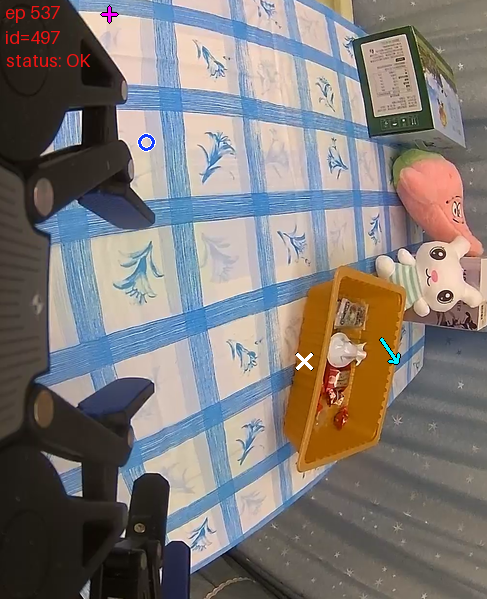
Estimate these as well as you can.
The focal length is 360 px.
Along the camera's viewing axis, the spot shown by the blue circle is 32 centimeters out.
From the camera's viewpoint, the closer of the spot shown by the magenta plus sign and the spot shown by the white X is the spot shown by the magenta plus sign.
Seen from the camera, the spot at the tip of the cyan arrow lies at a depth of 74 centimeters.
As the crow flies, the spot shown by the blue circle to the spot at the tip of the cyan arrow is 66 centimeters.
